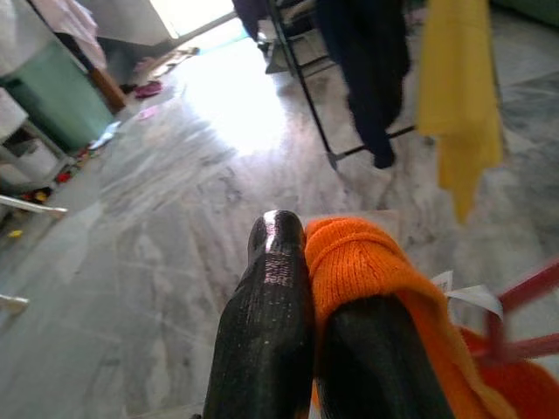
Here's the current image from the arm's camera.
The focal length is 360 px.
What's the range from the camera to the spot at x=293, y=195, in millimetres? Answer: Roughly 1186mm.
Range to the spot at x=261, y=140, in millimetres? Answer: The camera is 1477mm from the spot at x=261, y=140.
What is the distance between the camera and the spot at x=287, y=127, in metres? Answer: 1.467m from the camera.
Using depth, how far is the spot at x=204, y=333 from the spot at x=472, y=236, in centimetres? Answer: Around 73.8cm.
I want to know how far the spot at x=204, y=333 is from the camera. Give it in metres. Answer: It's about 0.945m away.
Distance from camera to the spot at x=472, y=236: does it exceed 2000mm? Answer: no
